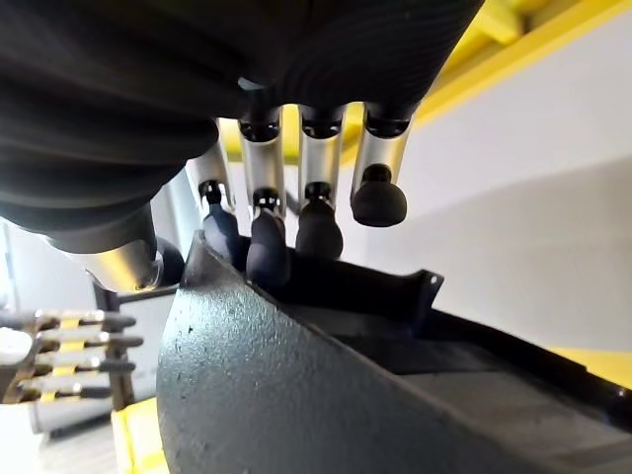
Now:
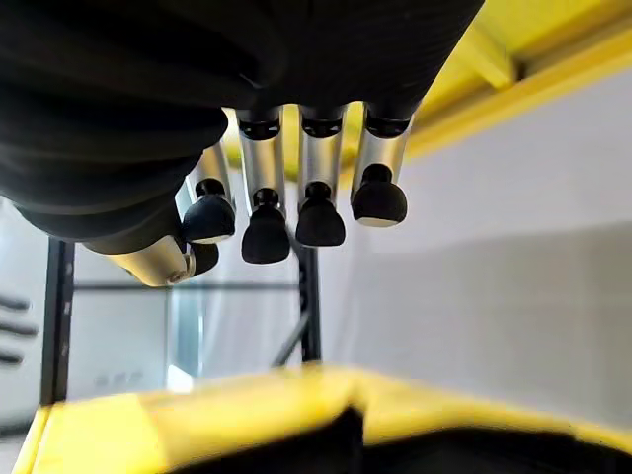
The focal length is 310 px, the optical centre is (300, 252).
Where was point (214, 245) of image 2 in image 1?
moved
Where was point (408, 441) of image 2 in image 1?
moved
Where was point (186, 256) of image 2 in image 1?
on the gripper
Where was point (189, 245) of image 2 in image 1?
on the gripper
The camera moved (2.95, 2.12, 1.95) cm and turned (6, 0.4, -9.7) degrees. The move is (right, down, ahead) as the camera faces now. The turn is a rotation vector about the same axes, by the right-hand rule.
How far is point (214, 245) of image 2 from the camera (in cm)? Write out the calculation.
In image 1: it moved, so can't triangulate
Depth by eye ≈ 14.5 cm
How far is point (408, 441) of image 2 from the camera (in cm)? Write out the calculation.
In image 1: it moved, so can't triangulate
Depth by eye ≈ 11.4 cm
